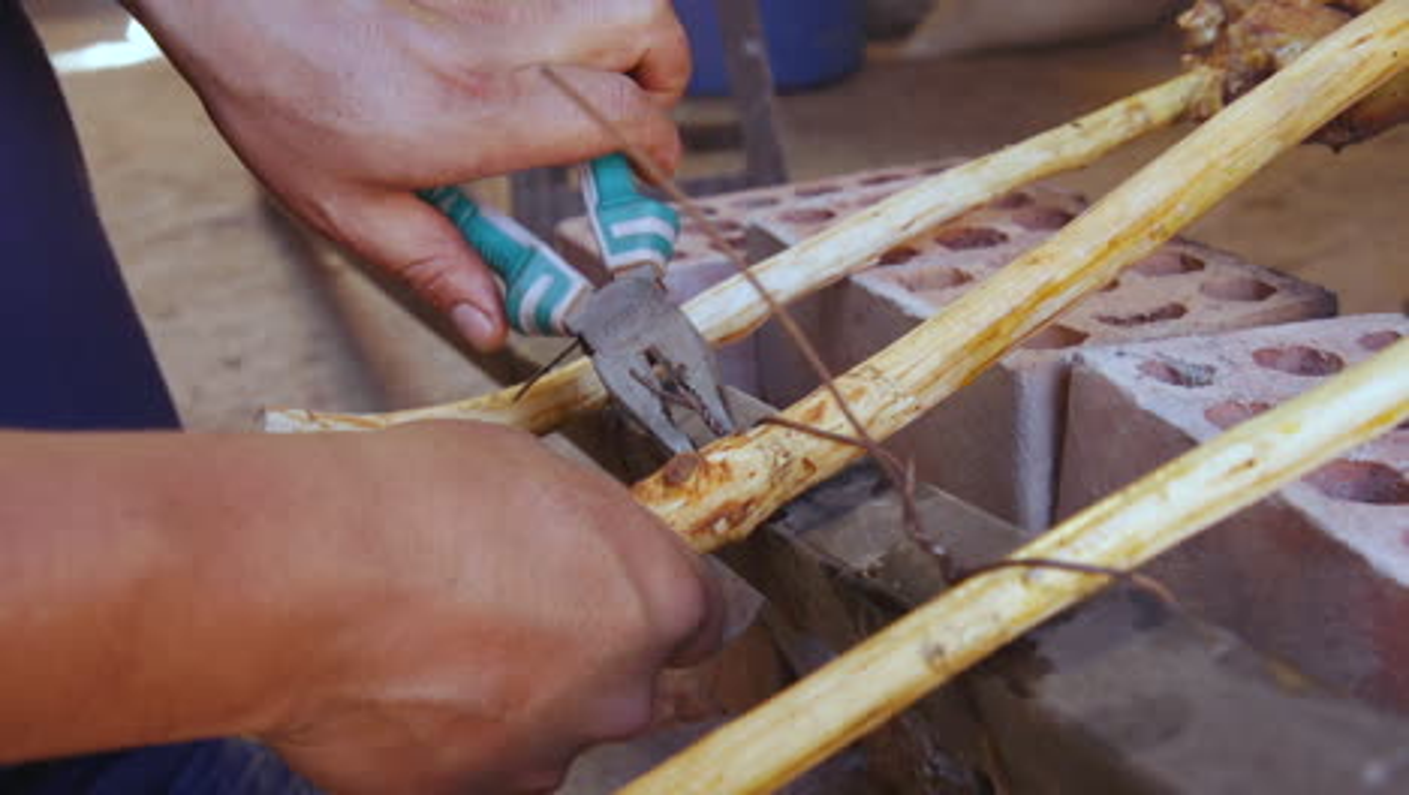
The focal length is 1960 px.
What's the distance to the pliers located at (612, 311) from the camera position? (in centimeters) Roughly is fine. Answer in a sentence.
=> The pliers located at (612, 311) lies at roughly 70 centimeters from the camera.
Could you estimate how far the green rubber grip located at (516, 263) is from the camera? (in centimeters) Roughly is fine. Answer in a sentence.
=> The depth of the green rubber grip located at (516, 263) is 73 centimeters.
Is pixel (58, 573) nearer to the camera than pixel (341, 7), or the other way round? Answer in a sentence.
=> Between pixel (341, 7) and pixel (58, 573), the one closer to the camera is pixel (58, 573).
